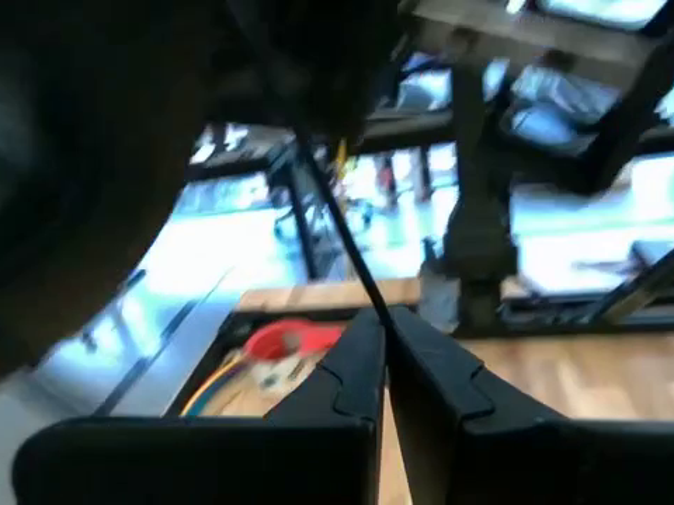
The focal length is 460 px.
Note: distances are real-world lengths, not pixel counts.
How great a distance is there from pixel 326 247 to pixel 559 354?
2.338 m

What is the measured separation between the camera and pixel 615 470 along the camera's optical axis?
0.034 metres

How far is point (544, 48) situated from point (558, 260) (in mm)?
675

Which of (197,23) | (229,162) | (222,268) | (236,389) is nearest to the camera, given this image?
(197,23)

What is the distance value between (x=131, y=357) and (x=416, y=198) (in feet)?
7.263

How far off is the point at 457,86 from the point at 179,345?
7.053 ft

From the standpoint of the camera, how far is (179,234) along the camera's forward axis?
3808mm

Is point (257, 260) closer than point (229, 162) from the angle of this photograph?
No

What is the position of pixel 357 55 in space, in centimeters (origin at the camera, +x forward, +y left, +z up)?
(10.5, -0.5, 4.5)

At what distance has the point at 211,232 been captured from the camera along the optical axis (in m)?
3.717

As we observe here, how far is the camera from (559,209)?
102.92 inches

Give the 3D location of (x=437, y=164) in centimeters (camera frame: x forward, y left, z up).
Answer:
(336.2, -74.0, 64.7)

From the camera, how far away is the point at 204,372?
24.03 inches

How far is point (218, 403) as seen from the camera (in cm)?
57.1

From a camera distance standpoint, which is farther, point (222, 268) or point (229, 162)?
point (222, 268)

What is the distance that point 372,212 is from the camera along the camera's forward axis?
3337mm

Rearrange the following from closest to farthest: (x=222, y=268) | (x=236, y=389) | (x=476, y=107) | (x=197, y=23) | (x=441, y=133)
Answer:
(x=197, y=23) → (x=476, y=107) → (x=236, y=389) → (x=441, y=133) → (x=222, y=268)

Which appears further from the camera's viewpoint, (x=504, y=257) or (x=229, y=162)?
(x=229, y=162)

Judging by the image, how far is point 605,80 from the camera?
0.089 meters

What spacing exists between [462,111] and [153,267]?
3.173 m

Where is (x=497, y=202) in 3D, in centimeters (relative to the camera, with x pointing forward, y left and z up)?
(51.7, -18.3, 5.7)

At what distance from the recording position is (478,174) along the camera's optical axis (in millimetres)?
509
